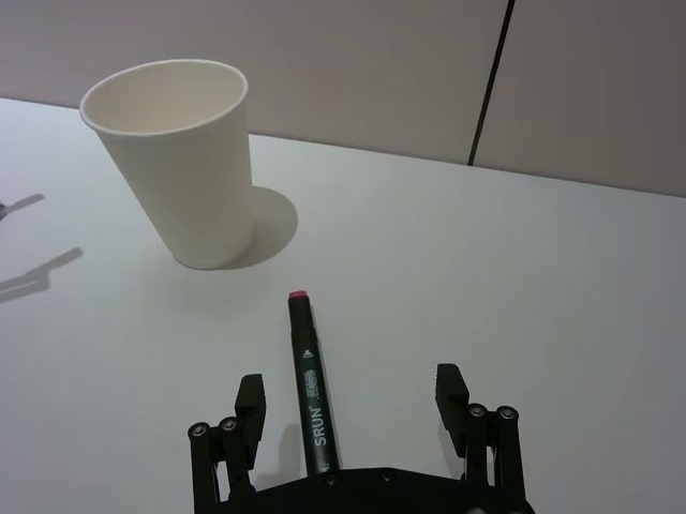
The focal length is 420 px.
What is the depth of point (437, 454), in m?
0.210
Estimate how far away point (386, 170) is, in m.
0.365
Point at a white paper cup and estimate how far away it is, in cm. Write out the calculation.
Pixel: (169, 118)
Edge pixels: (162, 61), (170, 252)
Apparent size = √((170 - 162)² + (252 - 61)²) = 191 px
Actual size ≈ 12.0 cm
Depth = focal length · actual size / apparent size = 420 · 12.0 / 191 = 26.4 cm
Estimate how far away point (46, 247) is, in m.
0.306
